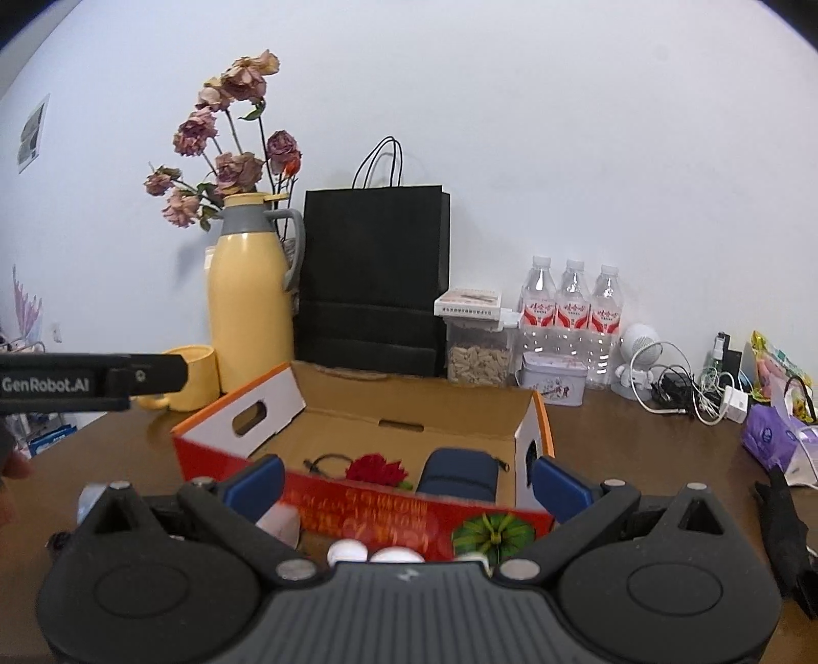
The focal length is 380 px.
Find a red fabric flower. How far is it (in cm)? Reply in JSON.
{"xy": [370, 469], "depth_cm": 32.9}
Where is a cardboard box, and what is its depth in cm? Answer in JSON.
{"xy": [299, 411], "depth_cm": 50.4}
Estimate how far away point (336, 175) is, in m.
0.677
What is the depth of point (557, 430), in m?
0.493
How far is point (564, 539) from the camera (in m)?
0.065
